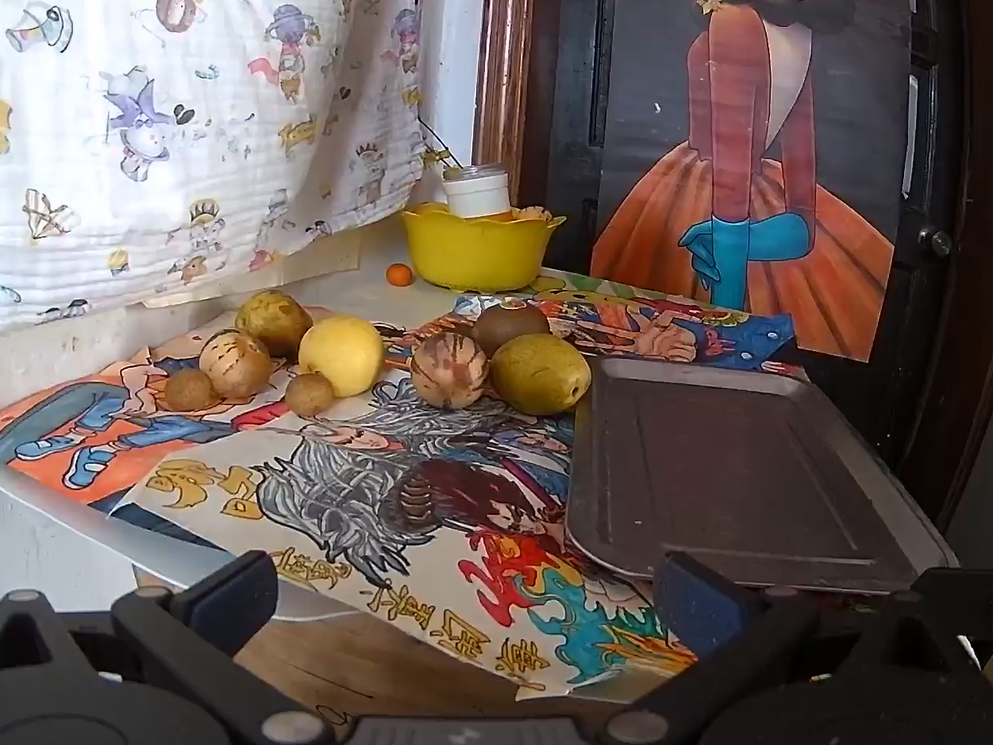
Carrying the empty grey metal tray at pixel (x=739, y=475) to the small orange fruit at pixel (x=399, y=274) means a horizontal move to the left in the frame.
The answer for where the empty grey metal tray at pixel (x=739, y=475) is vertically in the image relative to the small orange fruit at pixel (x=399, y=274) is down.
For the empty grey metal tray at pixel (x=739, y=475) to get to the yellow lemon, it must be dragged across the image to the left.
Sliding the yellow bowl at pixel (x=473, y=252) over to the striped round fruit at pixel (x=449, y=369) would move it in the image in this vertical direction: down.
